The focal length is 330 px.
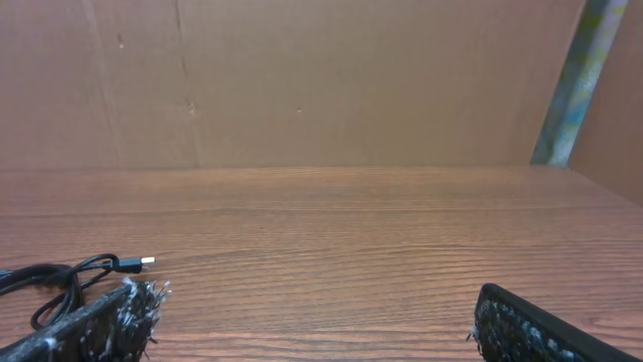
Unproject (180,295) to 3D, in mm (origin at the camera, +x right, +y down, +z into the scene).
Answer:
(-145, 121, 339)

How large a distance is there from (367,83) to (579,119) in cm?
42.5

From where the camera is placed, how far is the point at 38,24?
51.5 centimetres

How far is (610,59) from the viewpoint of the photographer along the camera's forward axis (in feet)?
1.86

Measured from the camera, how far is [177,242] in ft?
1.37

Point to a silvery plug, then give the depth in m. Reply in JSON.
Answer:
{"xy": [136, 263], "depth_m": 0.347}

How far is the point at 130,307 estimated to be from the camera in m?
0.08

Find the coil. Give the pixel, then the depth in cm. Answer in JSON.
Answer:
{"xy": [68, 277], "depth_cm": 33.3}

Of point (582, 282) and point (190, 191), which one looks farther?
point (190, 191)

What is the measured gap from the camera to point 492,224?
0.46 metres

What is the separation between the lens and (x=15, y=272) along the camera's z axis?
342 millimetres

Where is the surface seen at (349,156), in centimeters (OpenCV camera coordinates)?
(6.0, -4.5, 64.1)

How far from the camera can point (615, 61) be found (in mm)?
558

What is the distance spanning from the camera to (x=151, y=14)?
0.52 meters

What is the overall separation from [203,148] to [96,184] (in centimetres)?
18.9

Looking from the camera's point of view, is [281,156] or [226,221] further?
[281,156]

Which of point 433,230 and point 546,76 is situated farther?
point 546,76

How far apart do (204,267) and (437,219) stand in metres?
0.33

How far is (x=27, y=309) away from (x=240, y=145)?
38.3 centimetres
